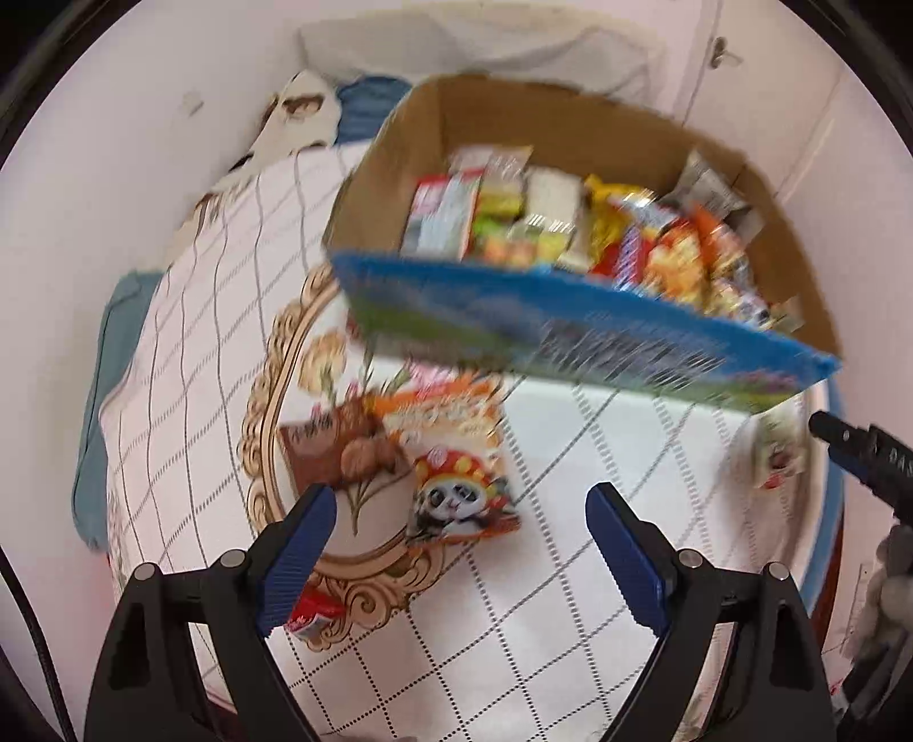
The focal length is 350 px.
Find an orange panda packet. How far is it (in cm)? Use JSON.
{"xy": [445, 428], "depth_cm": 23.0}
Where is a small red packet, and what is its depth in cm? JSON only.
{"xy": [315, 609], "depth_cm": 20.0}
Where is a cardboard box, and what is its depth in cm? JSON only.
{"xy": [556, 326], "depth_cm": 17.3}
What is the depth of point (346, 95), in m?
1.04
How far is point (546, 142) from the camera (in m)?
0.28
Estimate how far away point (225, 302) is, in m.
0.28
